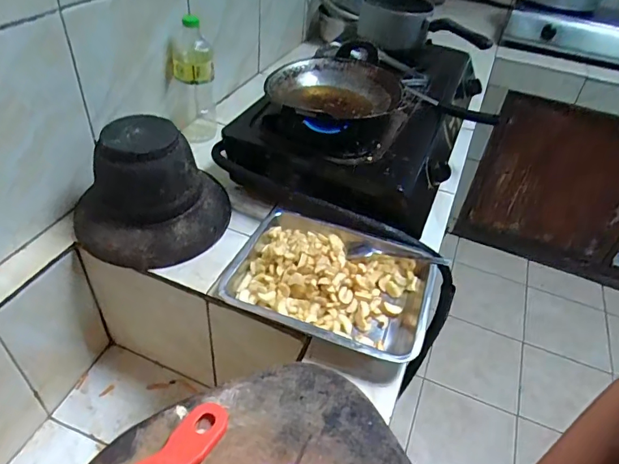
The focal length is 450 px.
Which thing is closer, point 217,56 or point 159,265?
point 159,265

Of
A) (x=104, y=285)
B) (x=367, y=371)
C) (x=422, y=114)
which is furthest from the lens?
(x=422, y=114)

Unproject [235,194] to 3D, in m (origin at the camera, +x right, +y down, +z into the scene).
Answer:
(-0.135, -0.068, 0.816)

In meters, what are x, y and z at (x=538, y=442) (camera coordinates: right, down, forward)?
(0.675, 0.620, 1.326)

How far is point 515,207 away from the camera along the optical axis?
181.8cm

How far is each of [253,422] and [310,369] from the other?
89mm

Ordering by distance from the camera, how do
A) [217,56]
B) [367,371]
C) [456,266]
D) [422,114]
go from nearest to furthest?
[367,371]
[422,114]
[217,56]
[456,266]

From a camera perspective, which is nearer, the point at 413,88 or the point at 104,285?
the point at 104,285

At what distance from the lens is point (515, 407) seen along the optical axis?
4.572 ft

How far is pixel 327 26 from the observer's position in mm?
1367

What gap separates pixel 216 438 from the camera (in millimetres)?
448

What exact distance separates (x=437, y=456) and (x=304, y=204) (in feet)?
3.024

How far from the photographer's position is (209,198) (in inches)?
28.56

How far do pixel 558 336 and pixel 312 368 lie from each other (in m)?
1.408

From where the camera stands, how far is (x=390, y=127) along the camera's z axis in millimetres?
842

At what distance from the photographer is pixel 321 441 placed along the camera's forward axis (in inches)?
18.17

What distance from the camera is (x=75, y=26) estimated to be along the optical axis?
640mm

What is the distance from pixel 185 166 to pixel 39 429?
0.519 meters

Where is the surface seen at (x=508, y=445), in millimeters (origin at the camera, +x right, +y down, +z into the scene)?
(579, 622, 1314)

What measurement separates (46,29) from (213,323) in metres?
0.468

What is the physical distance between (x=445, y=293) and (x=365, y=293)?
7.91 inches

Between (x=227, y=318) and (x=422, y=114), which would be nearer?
(x=227, y=318)

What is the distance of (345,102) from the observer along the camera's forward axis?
82.3 centimetres
